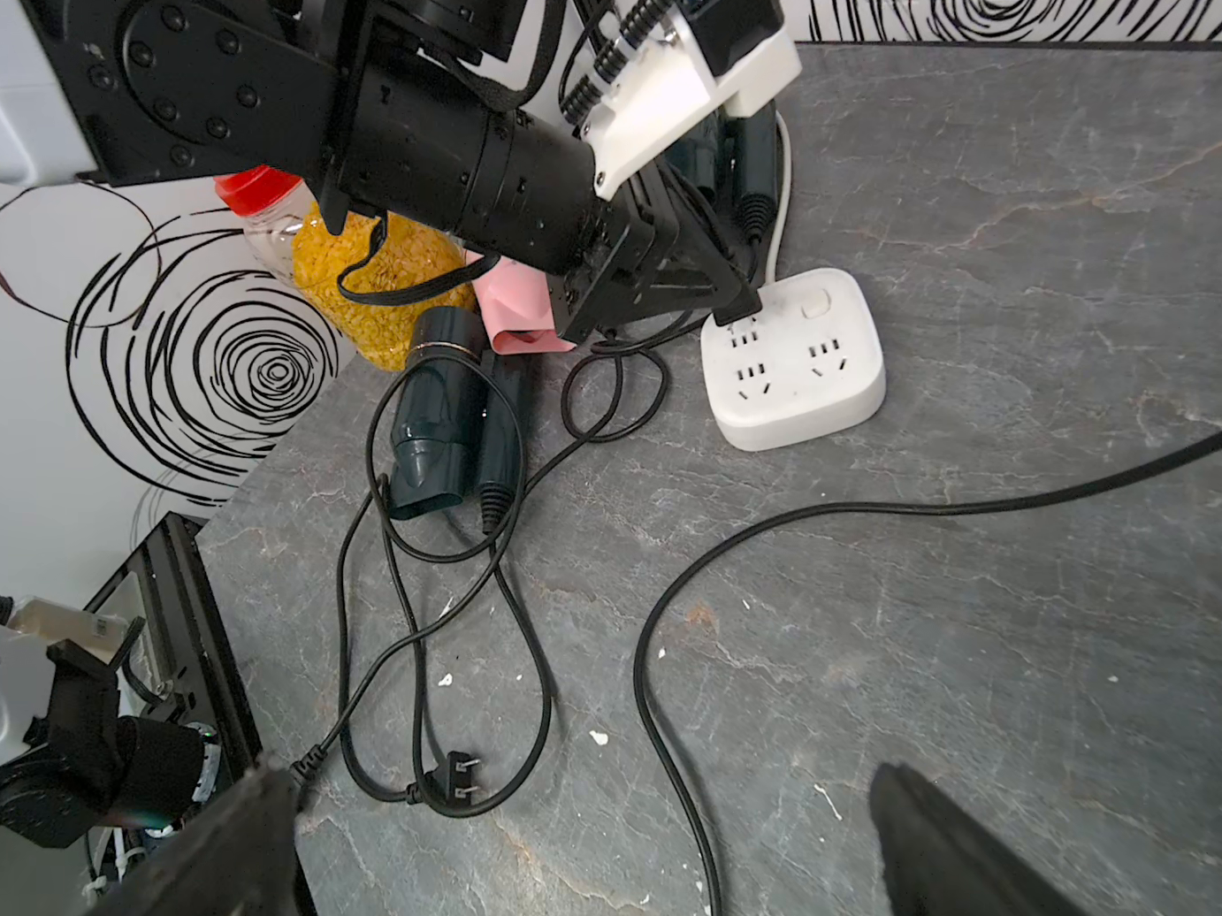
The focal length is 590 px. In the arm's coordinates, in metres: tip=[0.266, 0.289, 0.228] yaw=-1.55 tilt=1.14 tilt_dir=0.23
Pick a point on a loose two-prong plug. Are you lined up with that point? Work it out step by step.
Loose two-prong plug: at (454, 776)
Spot straight below the gripper: (798, 877)
Gap right in the image: about -0.180 m
Gap up in the image: about 0.048 m
Image right, in the arm's axes = (cos(yaw), sin(yaw)) = (cos(-1.55), sin(-1.55)) = (0.021, -1.000)
Image up, in the arm's axes = (-sin(yaw), cos(yaw)) = (1.000, 0.021)
Move = gap right * image right + gap up * image up = -0.180 * (0.021, -1.000) + 0.048 * (1.000, 0.021) = (0.044, 0.181) m
New position = tip + move = (0.266, 0.289) + (0.044, 0.181) = (0.310, 0.470) m
Distance to move = sqrt(0.044^2 + 0.181^2) = 0.186 m
Lined up (within 0.02 m)? 0.186 >= 0.02, so no
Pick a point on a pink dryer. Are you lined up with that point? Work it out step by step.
Pink dryer: at (516, 308)
Spot straight below the gripper: (798, 877)
Gap right in the image: about -0.133 m
Gap up in the image: about 0.342 m
Image right, in the arm's axes = (cos(yaw), sin(yaw)) = (cos(-1.55), sin(-1.55)) = (0.021, -1.000)
Image up, in the arm's axes = (-sin(yaw), cos(yaw)) = (1.000, 0.021)
Move = gap right * image right + gap up * image up = -0.133 * (0.021, -1.000) + 0.342 * (1.000, 0.021) = (0.339, 0.140) m
New position = tip + move = (0.266, 0.289) + (0.339, 0.140) = (0.605, 0.429) m
Distance to move = sqrt(0.339^2 + 0.140^2) = 0.367 m
Lined up (within 0.02 m)? 0.367 >= 0.02, so no
